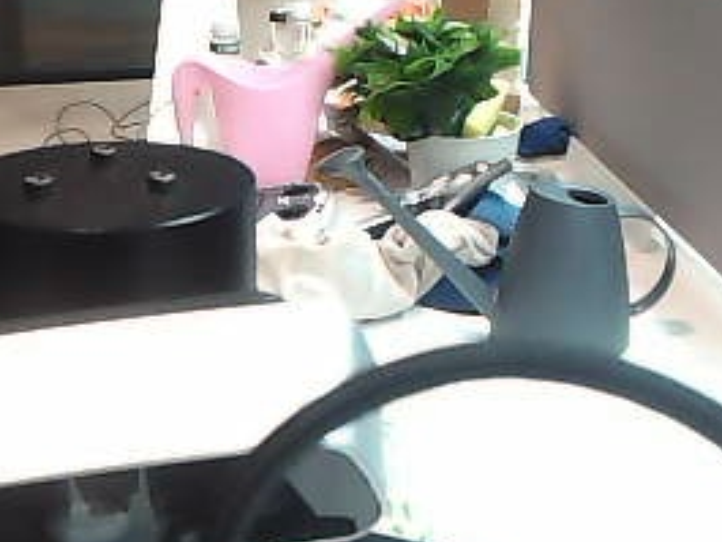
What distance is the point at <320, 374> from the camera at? About 0.147 m.
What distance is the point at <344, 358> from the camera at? About 0.150 m.
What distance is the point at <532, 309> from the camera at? About 1.309 m.
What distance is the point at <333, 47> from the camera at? About 1.712 m.
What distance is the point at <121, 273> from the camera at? About 0.216 m.
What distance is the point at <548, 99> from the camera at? About 2.144 m.
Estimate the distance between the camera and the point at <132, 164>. About 0.248 m.
